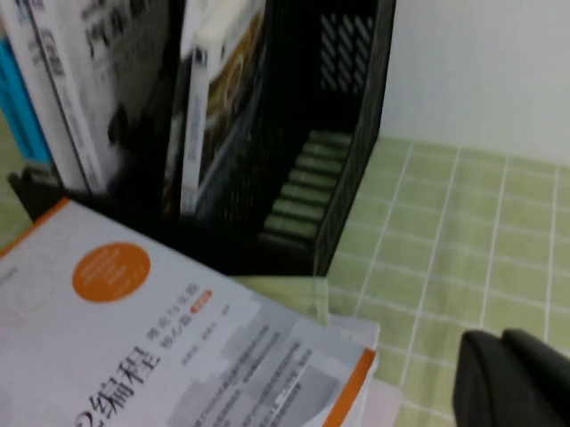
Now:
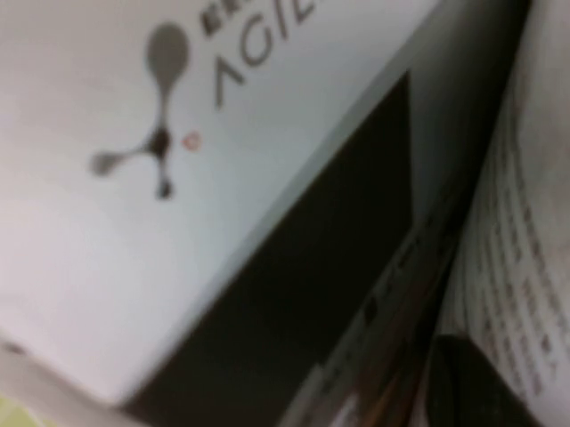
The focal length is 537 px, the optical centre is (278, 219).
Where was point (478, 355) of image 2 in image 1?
on the gripper
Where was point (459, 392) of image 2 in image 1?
on the gripper
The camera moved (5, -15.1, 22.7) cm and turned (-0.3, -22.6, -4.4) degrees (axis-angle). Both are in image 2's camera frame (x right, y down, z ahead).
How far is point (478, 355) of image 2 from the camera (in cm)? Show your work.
Same point in image 1: it moves with the camera, so can't triangulate
Depth ≈ 9.8 cm
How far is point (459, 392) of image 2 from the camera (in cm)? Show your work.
Same point in image 1: it moves with the camera, so can't triangulate
Depth ≈ 8.9 cm
